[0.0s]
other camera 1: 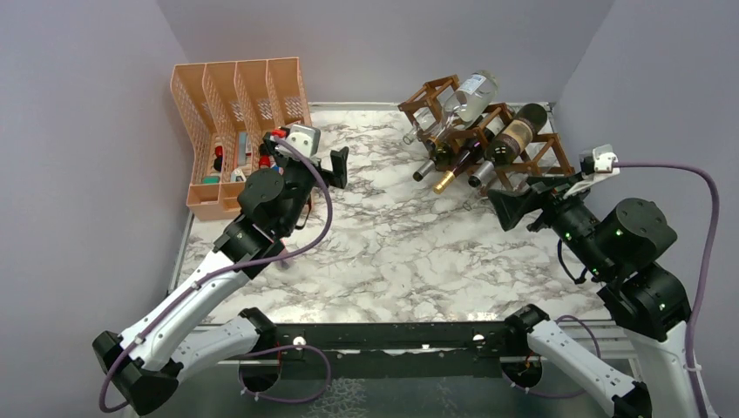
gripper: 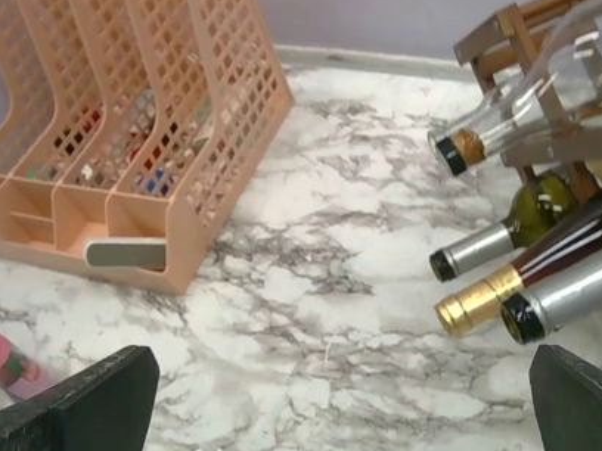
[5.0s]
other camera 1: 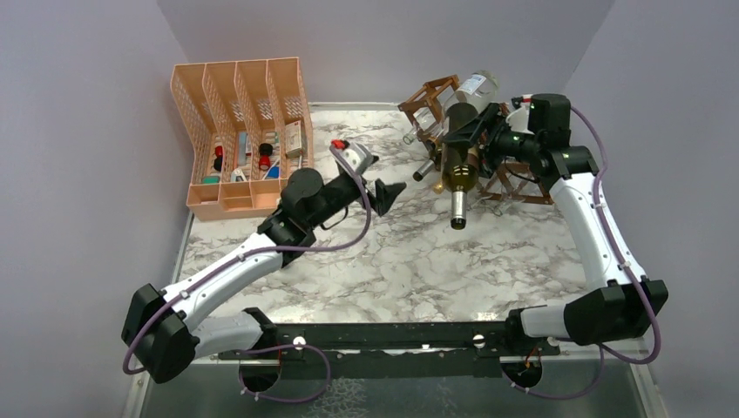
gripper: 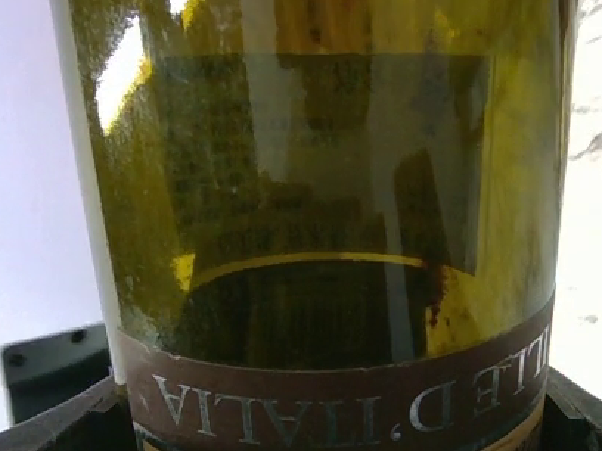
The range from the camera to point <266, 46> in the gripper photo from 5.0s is 71 mm.
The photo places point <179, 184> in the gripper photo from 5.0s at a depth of 78 mm.
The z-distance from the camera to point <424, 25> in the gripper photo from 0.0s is 823 mm.
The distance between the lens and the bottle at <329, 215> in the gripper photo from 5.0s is 76 mm.
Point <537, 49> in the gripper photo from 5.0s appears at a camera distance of 79 mm.
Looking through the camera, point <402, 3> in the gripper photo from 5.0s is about 70 mm away.
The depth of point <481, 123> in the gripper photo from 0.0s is 440 mm.
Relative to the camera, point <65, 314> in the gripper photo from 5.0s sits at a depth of 800 mm.
